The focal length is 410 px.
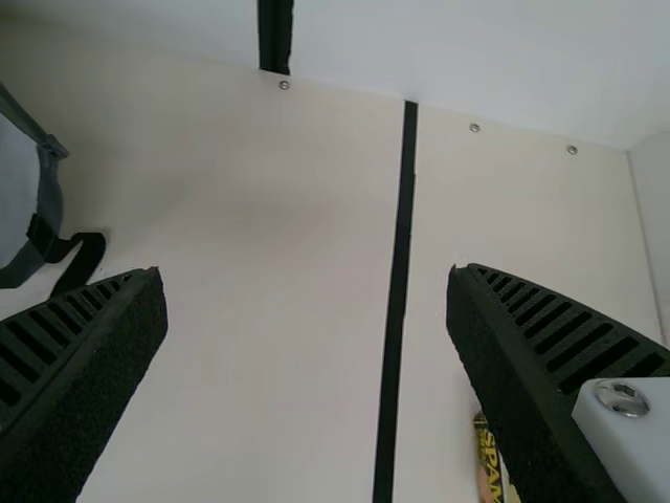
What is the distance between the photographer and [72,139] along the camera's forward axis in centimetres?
44.8

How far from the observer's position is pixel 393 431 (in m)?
0.378

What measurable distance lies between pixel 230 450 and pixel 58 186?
273 mm

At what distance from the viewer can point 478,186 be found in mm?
507

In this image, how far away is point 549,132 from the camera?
56.1 centimetres

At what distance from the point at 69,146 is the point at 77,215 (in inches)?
3.48

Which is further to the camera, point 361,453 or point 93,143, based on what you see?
point 93,143

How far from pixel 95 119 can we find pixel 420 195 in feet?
1.255

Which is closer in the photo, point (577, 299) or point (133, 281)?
point (133, 281)

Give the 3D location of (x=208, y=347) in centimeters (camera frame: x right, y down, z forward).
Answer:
(-11.8, 9.0, 38.3)

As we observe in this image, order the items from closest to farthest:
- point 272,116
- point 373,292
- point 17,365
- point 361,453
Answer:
point 17,365, point 361,453, point 373,292, point 272,116

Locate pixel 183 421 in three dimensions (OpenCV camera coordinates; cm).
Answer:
(-13.2, 14.8, 35.5)

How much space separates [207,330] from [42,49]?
15.99 inches

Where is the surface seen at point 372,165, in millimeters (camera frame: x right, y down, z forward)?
(44, -103, 495)

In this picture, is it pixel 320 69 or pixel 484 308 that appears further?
pixel 320 69

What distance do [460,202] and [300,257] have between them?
0.205m

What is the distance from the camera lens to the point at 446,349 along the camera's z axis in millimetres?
418

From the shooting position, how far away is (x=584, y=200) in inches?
20.66

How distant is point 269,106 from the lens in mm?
507

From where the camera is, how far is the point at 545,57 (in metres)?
0.462

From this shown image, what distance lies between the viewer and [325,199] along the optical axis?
0.466 meters

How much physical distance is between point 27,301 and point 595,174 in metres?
0.671

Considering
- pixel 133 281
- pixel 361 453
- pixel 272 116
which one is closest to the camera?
pixel 133 281
